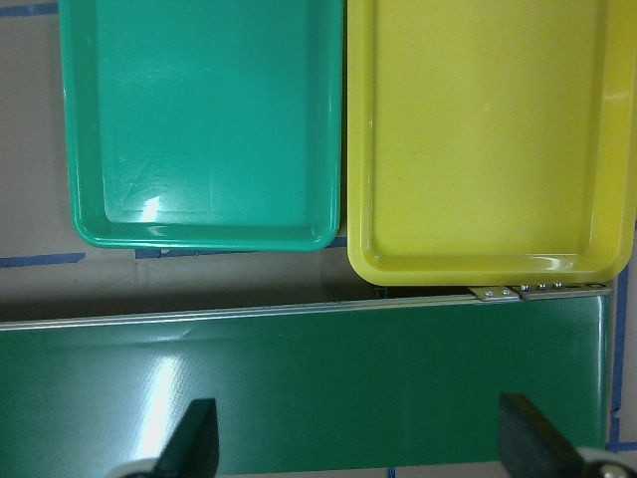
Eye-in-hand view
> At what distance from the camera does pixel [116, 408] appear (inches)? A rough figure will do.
16 inches
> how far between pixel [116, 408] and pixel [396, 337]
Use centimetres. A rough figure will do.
26 centimetres
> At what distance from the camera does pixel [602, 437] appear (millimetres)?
412 millimetres
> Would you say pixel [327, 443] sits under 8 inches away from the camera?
no
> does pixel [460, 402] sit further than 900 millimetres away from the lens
no
